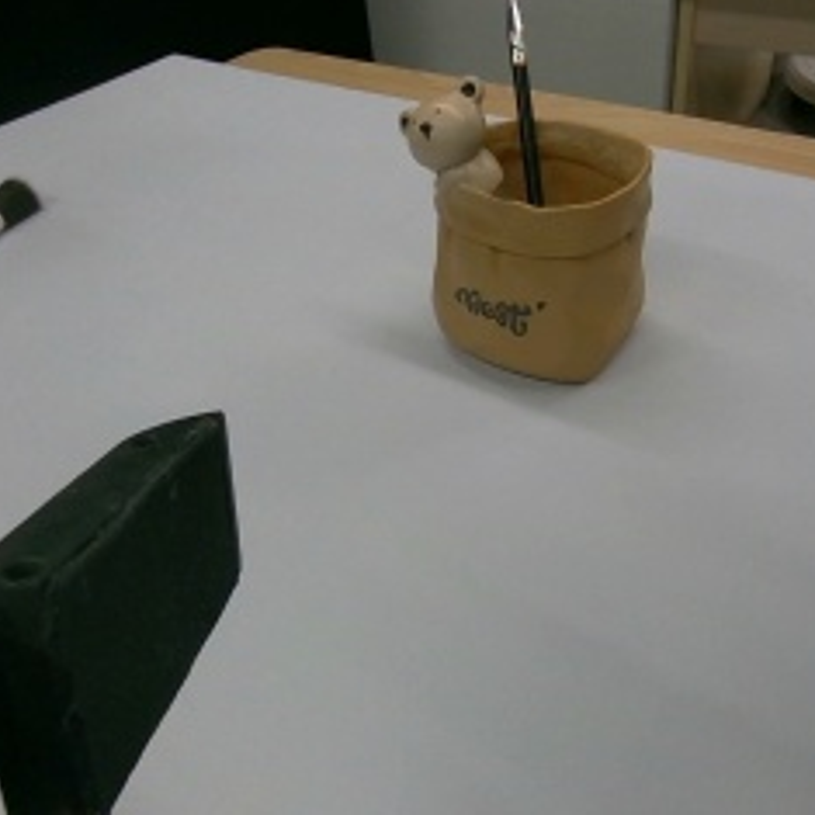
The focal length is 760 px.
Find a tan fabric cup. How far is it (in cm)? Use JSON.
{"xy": [542, 265], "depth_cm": 25.7}
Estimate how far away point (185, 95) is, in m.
0.574
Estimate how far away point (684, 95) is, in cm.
148.8
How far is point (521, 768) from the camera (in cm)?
18.8
